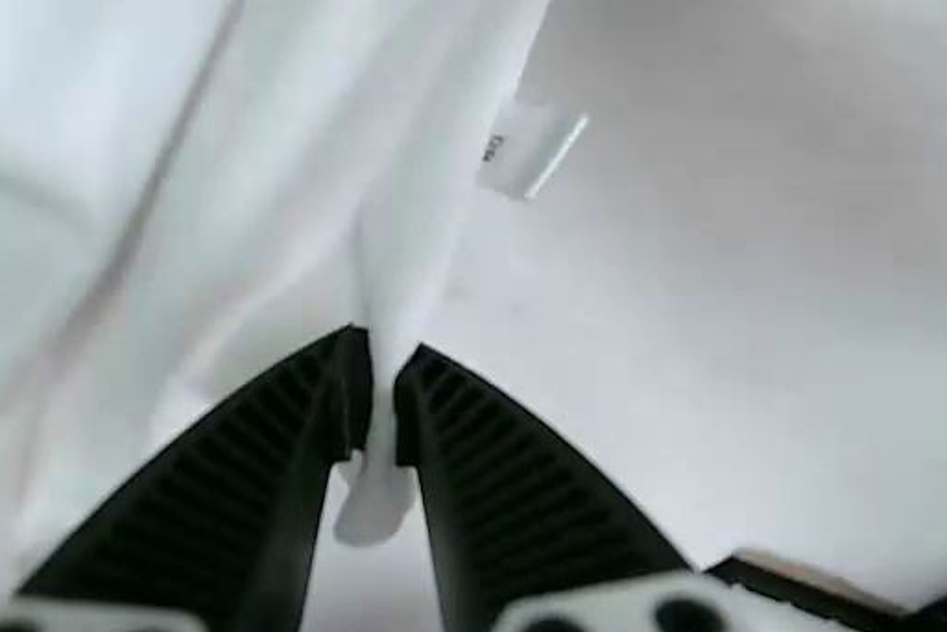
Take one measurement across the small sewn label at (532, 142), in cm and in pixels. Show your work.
Real span ≈ 2.2 cm
Endpoints: (508, 197), (548, 106)
Span in the image = √((548 − 508)² + (197 − 106)²) = 99 px
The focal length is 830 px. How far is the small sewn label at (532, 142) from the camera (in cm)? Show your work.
Distance = focal length × real span / span in the image = 830 × 2.2 / 99 = 18.4 cm
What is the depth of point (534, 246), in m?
0.19
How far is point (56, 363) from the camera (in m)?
0.18
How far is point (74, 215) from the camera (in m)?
0.17
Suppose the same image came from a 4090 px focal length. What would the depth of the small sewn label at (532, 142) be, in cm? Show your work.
Distance = focal length × real span / span in the image = 4090 × 2.2 / 99 = 90.9 cm
